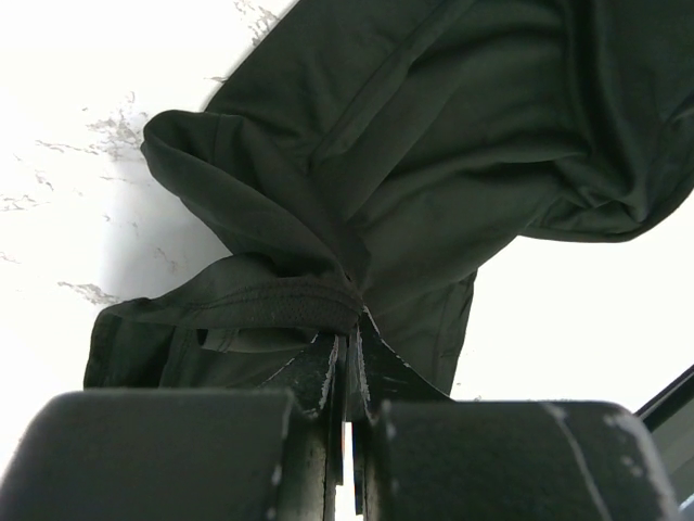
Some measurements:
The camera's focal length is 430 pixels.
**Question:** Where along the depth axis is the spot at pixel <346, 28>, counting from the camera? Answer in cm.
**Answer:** 26.2cm or so.

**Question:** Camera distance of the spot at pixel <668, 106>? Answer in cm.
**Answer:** Estimated at 32.2cm.

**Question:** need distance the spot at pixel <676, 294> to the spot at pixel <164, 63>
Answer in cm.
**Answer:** Close to 46.6cm.

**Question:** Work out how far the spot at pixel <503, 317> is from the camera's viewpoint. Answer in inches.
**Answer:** About 13.8in from the camera.

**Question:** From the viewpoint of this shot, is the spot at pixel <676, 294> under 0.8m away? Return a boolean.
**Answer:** True

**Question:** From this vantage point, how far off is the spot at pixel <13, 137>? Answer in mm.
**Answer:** Estimated at 233mm.

